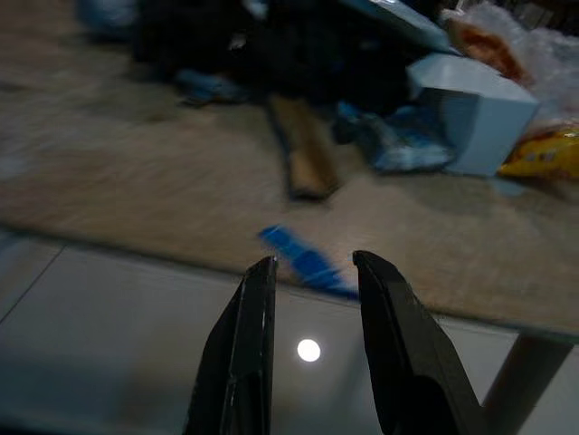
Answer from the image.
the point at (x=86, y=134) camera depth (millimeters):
258
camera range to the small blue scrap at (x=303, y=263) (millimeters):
201
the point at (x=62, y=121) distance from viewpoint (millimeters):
265
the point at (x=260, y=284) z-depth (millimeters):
93
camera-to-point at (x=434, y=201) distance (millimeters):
264
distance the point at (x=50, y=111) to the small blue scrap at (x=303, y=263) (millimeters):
225
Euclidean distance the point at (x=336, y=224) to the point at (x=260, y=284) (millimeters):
141
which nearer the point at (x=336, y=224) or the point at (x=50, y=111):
point at (x=336, y=224)
